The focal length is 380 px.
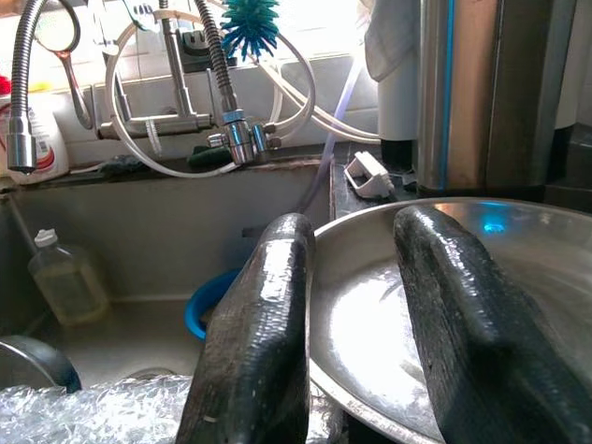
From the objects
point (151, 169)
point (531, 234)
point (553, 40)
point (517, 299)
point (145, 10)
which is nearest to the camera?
point (517, 299)

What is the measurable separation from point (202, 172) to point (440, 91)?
0.335m

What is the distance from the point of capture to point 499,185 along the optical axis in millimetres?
295

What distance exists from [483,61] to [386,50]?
111 millimetres

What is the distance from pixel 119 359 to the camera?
50.3cm

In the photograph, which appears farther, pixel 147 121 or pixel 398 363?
pixel 147 121

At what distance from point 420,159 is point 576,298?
0.553ft

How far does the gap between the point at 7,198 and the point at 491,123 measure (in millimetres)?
660

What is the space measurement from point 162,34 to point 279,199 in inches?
11.48

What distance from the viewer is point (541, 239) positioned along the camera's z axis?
0.678ft

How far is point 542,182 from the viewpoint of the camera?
0.300 metres

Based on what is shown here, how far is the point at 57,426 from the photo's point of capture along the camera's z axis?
0.139 metres

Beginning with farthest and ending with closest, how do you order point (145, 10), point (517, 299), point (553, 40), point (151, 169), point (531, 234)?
1. point (151, 169)
2. point (145, 10)
3. point (553, 40)
4. point (531, 234)
5. point (517, 299)

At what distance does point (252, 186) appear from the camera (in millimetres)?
523

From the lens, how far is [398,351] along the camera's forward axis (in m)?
0.171

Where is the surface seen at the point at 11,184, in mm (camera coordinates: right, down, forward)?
(-447, -59, 569)

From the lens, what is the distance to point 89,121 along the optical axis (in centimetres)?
57.3

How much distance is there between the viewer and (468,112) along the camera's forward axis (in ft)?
0.926

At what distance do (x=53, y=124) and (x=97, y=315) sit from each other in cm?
30.7

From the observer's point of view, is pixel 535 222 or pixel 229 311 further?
pixel 535 222

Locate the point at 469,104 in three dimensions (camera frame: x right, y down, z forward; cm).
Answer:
(13.3, -9.0, 28.0)

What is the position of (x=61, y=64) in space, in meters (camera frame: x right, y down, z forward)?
(-0.370, -0.247, 0.568)
